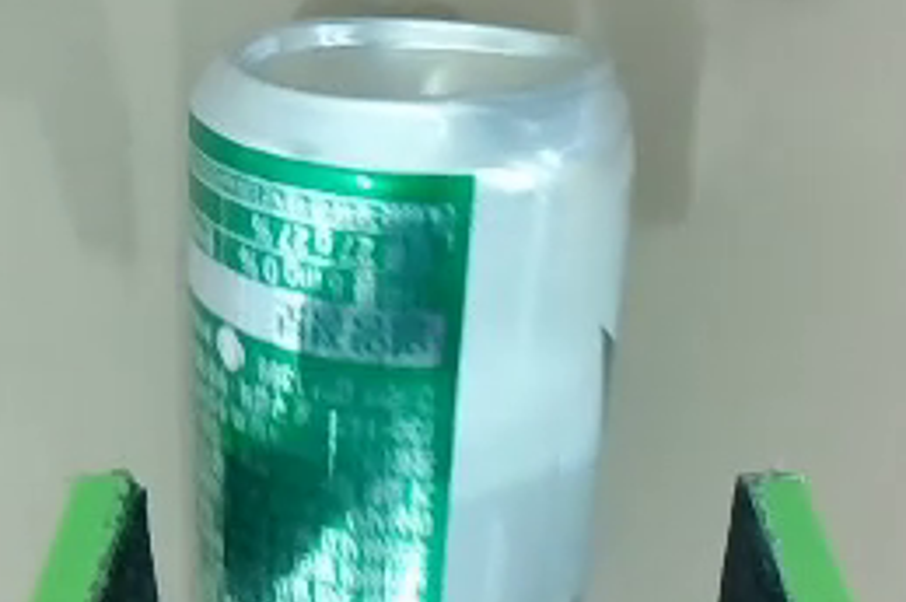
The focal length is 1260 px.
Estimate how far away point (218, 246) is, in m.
0.134
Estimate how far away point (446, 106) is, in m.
0.122
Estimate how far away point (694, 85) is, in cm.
17.2
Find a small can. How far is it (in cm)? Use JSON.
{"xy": [404, 183], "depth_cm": 12.3}
